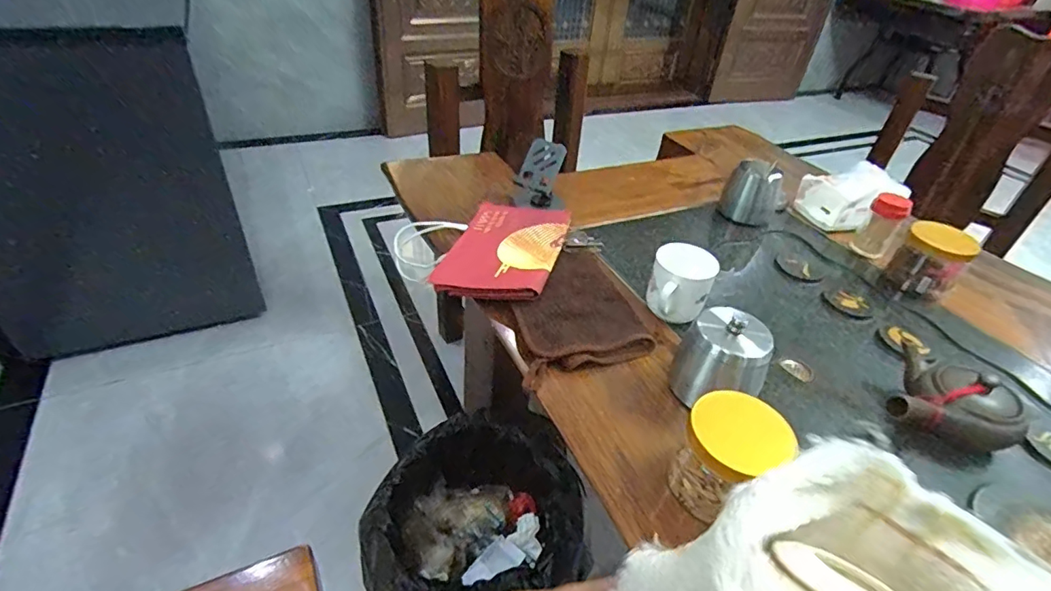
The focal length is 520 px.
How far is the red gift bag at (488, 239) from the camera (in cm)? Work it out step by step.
Opposite edges: (428, 282), (569, 215)
True span ~ 21.3 cm
Span in the image = sqrt((569 - 428)**2 + (282 - 215)**2) = 156 px
Distance from the camera = focal length * true span / span in the image = 520 * 21.3 / 156 = 71.0 cm
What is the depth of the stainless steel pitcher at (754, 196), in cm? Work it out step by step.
Opposite edges: (720, 194), (784, 194)
True span ~ 10.7 cm
Span in the image = 784 - 720 = 64 px
Distance from the camera = focal length * true span / span in the image = 520 * 10.7 / 64 = 86.9 cm
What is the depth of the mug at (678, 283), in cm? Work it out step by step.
Opposite edges: (696, 245), (664, 321)
True span ~ 10.0 cm
Span in the image = sqrt((696 - 664)**2 + (321 - 245)**2) = 82 px
Distance from the camera = focal length * true span / span in the image = 520 * 10.0 / 82 = 63.4 cm
